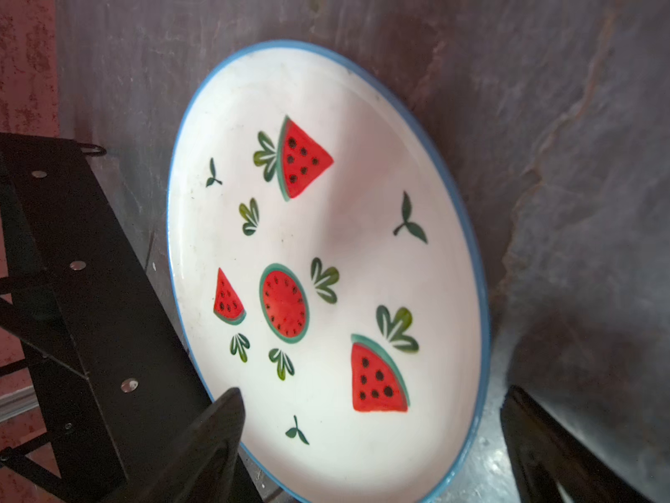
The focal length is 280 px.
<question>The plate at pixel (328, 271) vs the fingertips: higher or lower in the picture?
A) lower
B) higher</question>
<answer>B</answer>
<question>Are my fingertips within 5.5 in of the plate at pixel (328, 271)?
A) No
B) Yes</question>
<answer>B</answer>
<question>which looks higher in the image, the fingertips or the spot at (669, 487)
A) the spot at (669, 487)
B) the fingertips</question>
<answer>B</answer>
